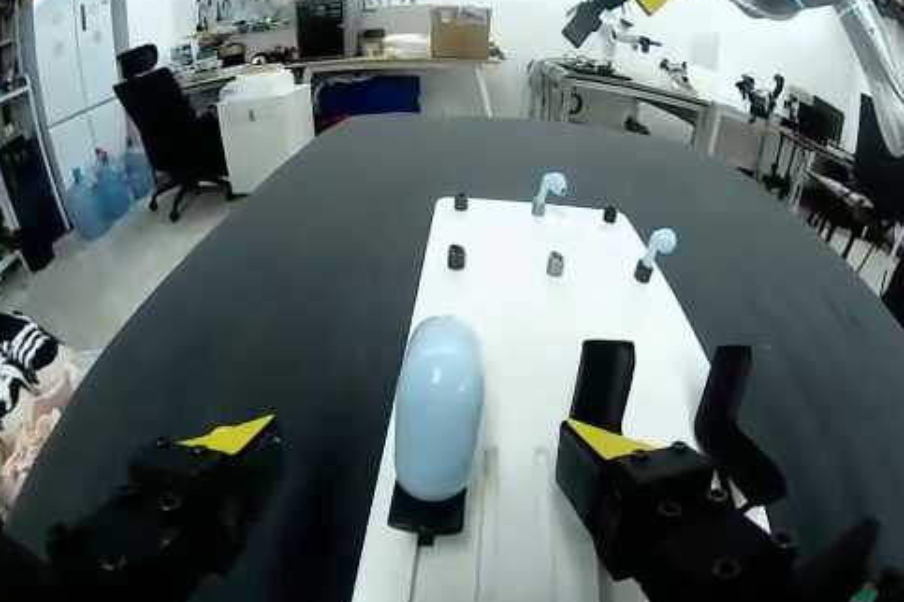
For a 0.05 m opening, is the case narrow enough? Reply YES or NO. -> YES
